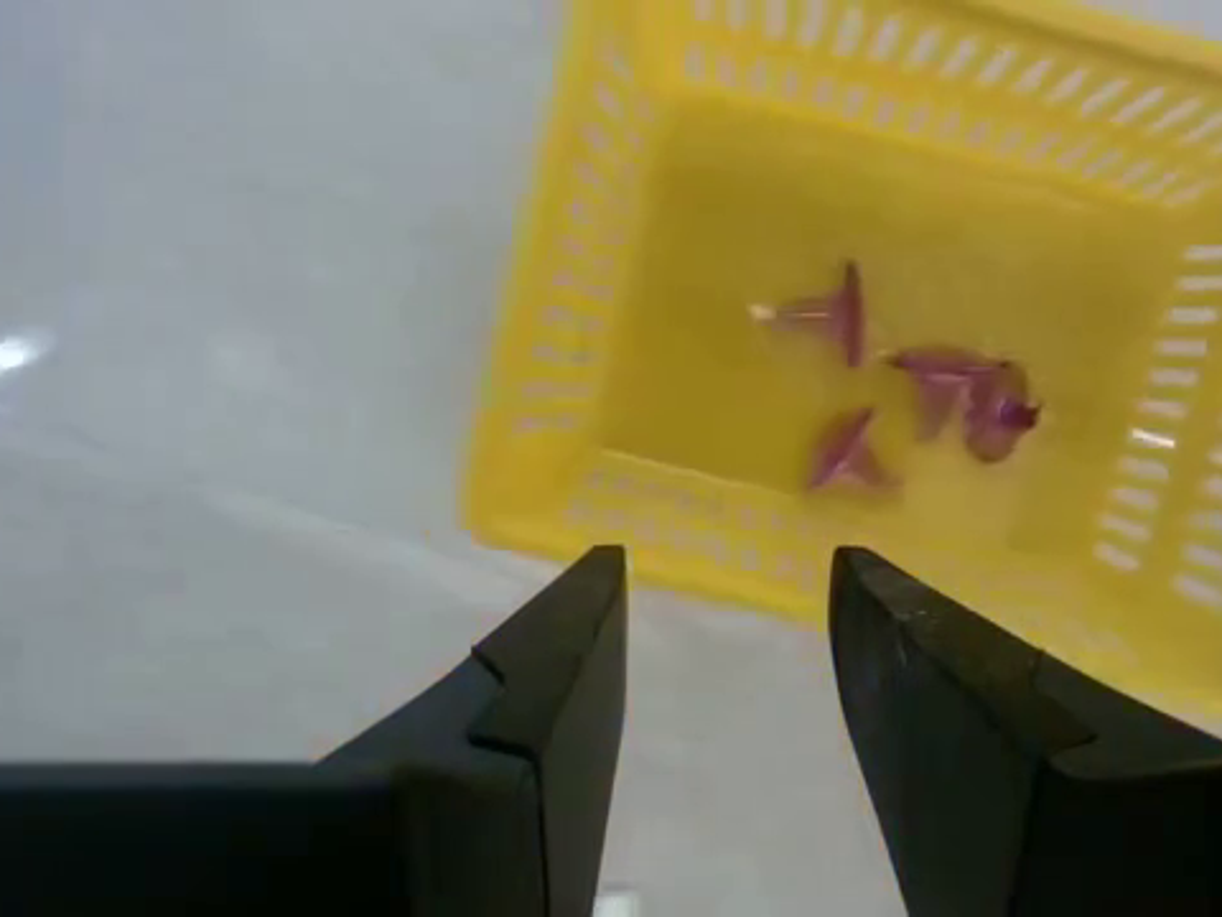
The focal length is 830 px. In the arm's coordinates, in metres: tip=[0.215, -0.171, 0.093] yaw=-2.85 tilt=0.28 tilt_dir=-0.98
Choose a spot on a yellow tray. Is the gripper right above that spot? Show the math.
Yellow tray: at (622, 497)
Spot straight below the gripper: (747, 511)
Offset right in the picture ≈ -0.027 m
Offset up in the picture ≈ 0.003 m
Picture right, in the arm's axes = (cos(yaw), sin(yaw)) = (cos(-2.85), sin(-2.85)) = (-0.958, -0.287)
Picture up, in the arm's axes = (-sin(yaw), cos(yaw)) = (0.287, -0.958)
Move = offset right · picture right + offset up · picture up = -0.027 · (-0.958, -0.287) + 0.003 · (0.287, -0.958) = (0.027, 0.005) m
New position = tip + move = (0.215, -0.171) + (0.027, 0.005) = (0.242, -0.166) m
Length of the move = √(0.027² + 0.005²) = 0.027 m
Lined up (within 0.02 m)? 0.027 ≥ 0.02, so no
